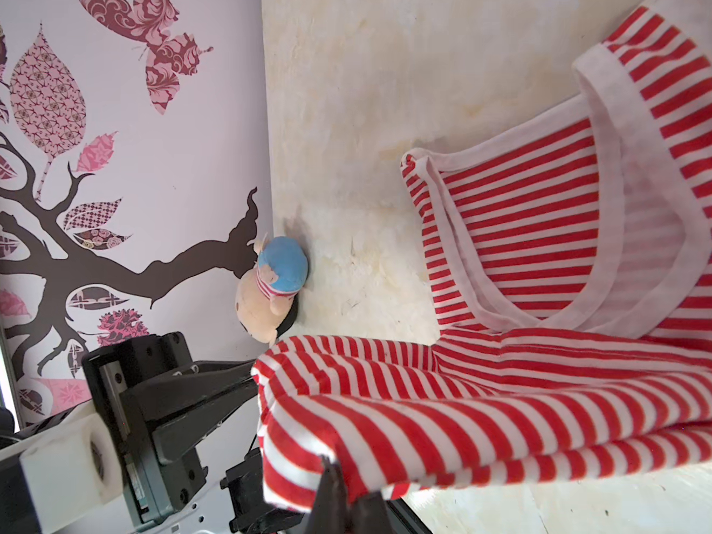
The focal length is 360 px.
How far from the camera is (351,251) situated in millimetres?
449

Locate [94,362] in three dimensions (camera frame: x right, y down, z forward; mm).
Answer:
(-154, 53, 209)

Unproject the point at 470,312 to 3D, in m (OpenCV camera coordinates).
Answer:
(0.084, 0.031, 0.270)

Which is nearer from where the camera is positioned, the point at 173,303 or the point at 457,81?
the point at 457,81

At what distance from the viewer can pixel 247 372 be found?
22.9cm

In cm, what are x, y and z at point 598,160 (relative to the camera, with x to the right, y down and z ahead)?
(13.2, -5.4, 20.1)

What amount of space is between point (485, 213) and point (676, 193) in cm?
11.1

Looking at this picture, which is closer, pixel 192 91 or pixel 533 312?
pixel 533 312

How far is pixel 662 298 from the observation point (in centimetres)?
17.7

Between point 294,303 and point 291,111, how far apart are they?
0.938 feet

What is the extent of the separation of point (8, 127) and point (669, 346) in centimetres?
78.9

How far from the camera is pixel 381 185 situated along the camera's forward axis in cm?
38.4

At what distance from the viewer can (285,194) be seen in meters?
0.627

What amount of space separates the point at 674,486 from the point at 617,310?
0.284 feet

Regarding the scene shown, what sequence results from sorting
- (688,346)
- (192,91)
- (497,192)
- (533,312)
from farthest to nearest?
(192,91) > (497,192) > (533,312) > (688,346)

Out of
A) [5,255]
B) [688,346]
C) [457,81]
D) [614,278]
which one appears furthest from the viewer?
[5,255]

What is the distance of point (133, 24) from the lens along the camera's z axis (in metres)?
0.597

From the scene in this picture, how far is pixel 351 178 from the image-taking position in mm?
435

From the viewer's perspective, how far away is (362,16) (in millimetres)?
389

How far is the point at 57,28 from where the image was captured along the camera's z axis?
0.549 m

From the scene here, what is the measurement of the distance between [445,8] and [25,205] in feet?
2.123

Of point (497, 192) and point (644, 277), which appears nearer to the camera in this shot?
point (644, 277)

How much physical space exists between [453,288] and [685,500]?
0.166 meters
